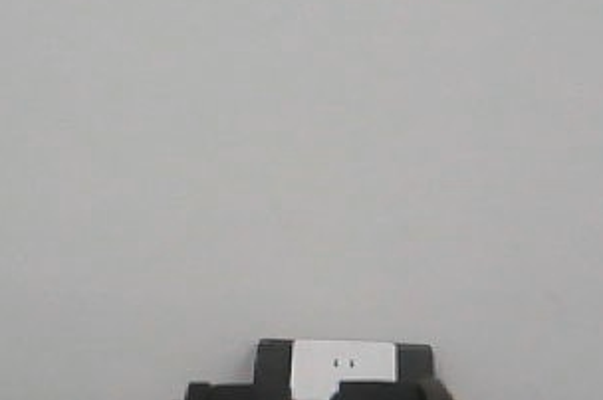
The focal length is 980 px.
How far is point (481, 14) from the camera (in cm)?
77.9
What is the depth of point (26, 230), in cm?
82.7
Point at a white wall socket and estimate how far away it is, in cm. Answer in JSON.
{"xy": [320, 363], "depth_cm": 80.6}
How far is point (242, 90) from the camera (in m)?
0.80
